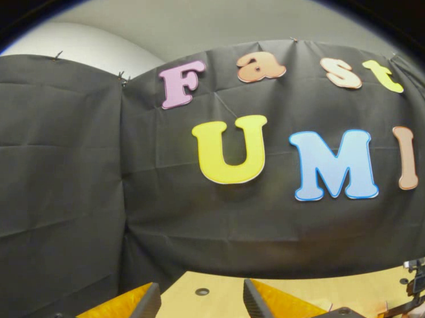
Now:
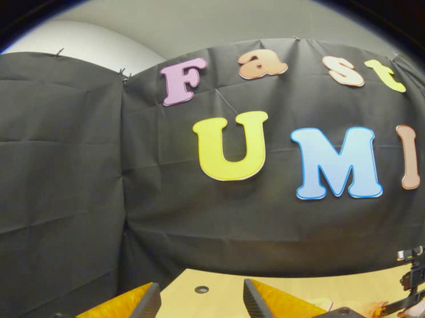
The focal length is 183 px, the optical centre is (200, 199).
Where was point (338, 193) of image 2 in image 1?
[335, 194]
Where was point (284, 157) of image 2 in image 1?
[282, 160]
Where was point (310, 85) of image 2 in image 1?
[308, 88]
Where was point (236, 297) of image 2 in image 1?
[236, 298]
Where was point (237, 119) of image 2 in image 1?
[237, 122]
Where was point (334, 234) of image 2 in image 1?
[333, 235]
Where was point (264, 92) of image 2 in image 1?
[263, 95]
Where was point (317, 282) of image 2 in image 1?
[317, 282]
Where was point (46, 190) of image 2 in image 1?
[47, 193]
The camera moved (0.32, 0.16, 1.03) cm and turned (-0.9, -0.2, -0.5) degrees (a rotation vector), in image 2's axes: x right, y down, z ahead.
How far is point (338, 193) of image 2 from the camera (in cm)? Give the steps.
Same point in image 1: (335, 194)
Lens distortion: too large to triangulate
Depth by eye: about 60.1 cm
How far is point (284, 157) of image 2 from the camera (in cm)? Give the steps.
Same point in image 1: (282, 160)
Lens distortion: too large to triangulate
Depth by eye: about 71.6 cm
